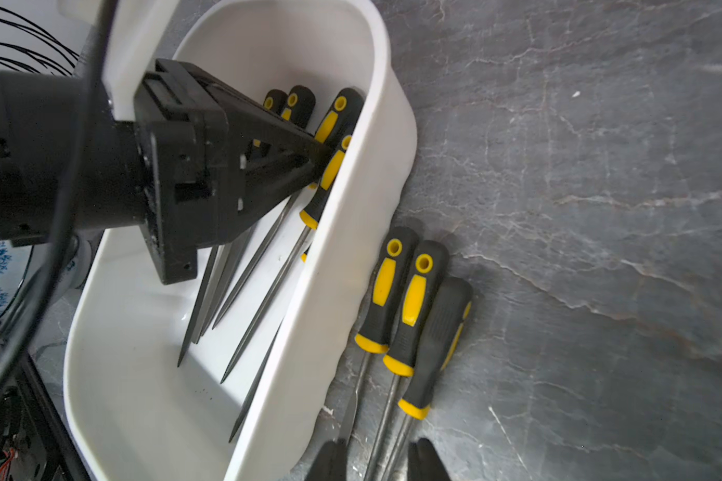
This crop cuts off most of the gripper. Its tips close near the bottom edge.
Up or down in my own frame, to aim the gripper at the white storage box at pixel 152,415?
down
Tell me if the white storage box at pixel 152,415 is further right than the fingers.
No
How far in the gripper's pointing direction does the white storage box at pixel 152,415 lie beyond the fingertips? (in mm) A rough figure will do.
90
